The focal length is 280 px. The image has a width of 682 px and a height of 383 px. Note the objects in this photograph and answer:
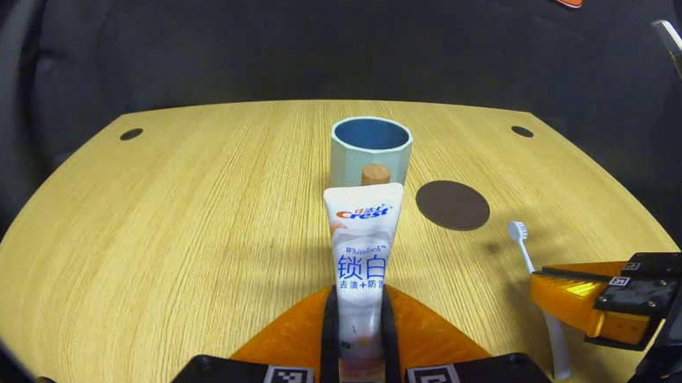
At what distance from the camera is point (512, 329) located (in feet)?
0.612

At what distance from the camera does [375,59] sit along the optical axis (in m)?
0.521

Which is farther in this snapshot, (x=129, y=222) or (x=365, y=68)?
(x=365, y=68)

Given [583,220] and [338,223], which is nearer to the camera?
[338,223]

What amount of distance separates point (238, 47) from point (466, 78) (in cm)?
51.3

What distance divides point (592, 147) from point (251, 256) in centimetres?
99.0

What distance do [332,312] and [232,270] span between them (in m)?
0.151

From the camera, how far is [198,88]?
0.545 meters

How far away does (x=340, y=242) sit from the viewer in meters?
0.137

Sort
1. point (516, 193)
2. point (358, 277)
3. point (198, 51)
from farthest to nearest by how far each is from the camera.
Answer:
point (198, 51) → point (516, 193) → point (358, 277)

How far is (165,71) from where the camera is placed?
49.5cm

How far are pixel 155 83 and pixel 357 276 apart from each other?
2.245 feet

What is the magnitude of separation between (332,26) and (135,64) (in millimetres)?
476

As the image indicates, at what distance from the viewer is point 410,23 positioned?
1.489 feet

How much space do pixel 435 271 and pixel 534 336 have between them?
5.05 inches

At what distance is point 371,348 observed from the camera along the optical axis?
11.0cm

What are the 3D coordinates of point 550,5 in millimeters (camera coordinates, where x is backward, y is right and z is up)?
(-342, 454, 463)

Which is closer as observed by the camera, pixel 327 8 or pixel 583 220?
pixel 583 220

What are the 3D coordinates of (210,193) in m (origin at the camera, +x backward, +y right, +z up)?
(-0.329, -0.167, -0.004)

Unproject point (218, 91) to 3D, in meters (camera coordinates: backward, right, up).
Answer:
(-0.556, -0.282, 0.255)

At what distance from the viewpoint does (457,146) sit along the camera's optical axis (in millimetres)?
449

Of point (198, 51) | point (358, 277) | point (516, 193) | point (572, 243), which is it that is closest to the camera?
point (358, 277)

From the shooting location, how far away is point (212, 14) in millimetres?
411
